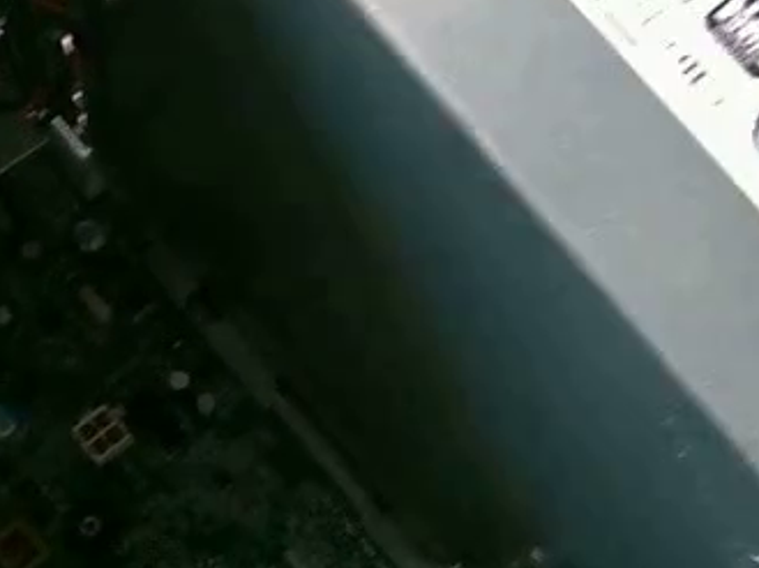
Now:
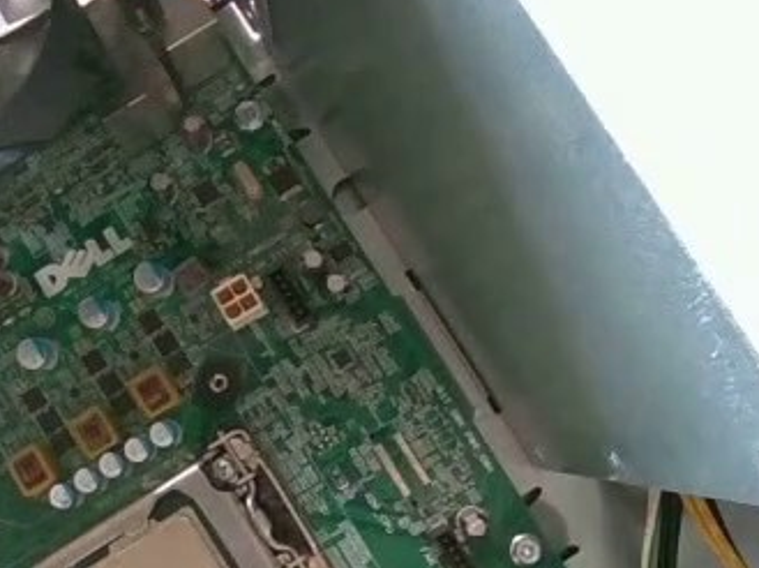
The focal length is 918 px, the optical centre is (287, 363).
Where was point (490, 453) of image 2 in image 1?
[386, 558]
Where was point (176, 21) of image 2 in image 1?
[3, 145]
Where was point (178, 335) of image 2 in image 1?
[39, 481]
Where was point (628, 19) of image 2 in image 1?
[555, 119]
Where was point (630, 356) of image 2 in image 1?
[567, 458]
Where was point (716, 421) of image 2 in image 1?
[678, 519]
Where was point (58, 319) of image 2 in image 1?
out of view
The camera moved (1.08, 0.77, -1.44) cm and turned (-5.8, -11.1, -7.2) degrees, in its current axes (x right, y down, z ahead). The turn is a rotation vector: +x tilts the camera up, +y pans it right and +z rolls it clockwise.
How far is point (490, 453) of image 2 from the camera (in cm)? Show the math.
Match in image 1: (386, 558)
Lens distortion: small
Without the rotation = (386, 558) rotated by (5.8, 11.1, 7.2) degrees = (548, 490)
Shift in x = 548 - 490 = 58 px
Pixels from centre = 548 - 287 = 261 px
Depth = (focal length * move right - pixels from centre * move ahead) / shift = (918 * 1.08 - 261 * (-1.44)) / 58 = (991.44 - (-375.84)) / 58 = 1367.28 / 58 = 23.6 cm
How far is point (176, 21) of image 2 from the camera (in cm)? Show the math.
Match in image 1: (3, 145)
Lens distortion: small
Without the rotation = (3, 145) rotated by (5.8, 11.1, 7.2) degrees = (218, 31)
Shift in x = 218 - 176 = 42 px
Pixels from centre = 218 - 287 = -69 px
Depth = (focal length * move right - pixels from centre * move ahead) / shift = (918 * 1.08 - (-69) * (-1.44)) / 42 = (991.44 - 99.36) / 42 = 892.08 / 42 = 21.2 cm
